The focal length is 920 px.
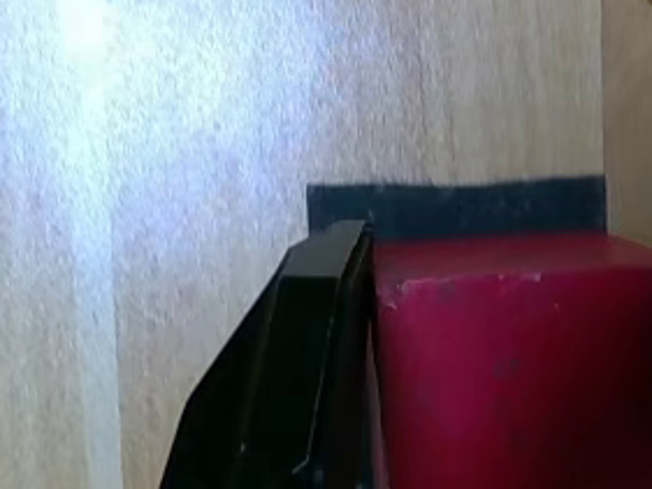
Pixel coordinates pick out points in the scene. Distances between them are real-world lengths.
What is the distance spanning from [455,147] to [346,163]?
1.8 cm

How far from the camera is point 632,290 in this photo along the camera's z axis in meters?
0.112

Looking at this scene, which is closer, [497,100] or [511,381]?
[511,381]

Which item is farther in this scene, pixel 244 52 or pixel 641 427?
pixel 244 52

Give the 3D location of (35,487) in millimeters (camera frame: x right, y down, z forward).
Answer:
(-47, 40, 159)

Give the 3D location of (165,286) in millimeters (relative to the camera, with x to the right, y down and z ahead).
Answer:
(-26, 7, 157)

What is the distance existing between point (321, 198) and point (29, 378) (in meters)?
0.056

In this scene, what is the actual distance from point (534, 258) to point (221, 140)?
59mm

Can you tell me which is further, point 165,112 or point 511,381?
point 165,112

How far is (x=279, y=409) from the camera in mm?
91

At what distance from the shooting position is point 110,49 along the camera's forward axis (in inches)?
6.07

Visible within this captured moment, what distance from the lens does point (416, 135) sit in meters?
0.153

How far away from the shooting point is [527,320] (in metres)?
0.112

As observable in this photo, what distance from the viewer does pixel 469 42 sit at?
0.495ft

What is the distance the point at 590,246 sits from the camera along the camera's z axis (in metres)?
0.131

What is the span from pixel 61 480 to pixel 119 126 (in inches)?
2.34

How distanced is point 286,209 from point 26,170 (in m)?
0.043

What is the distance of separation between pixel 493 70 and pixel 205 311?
0.063 m

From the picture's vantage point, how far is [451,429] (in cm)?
11.5

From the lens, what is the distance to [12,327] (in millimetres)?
158

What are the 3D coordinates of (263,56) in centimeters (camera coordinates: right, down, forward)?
(-1.0, -3.1, 15.3)
